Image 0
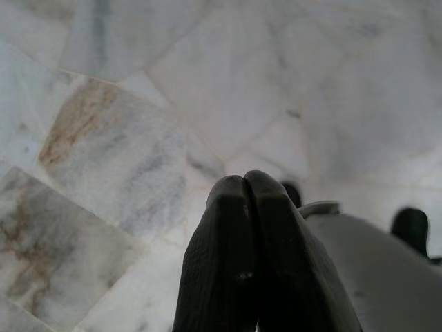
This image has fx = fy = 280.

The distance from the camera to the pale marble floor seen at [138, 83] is 28 inches.
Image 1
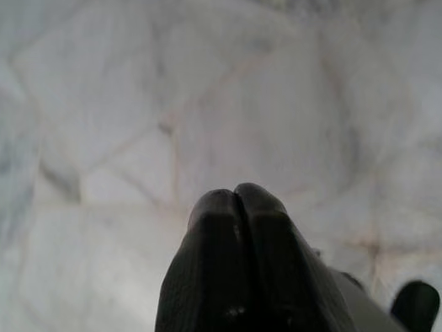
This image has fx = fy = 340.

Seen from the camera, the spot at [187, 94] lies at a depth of 27 inches.
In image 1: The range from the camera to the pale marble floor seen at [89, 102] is 29 inches.
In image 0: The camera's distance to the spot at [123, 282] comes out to 28 inches.
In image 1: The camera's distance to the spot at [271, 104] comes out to 27 inches.
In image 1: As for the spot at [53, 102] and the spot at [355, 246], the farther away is the spot at [53, 102].
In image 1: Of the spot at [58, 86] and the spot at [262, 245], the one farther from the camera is the spot at [58, 86].
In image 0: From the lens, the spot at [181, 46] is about 27 inches away.
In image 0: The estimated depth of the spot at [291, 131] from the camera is 26 inches.
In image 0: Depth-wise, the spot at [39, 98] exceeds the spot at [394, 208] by 6 inches.
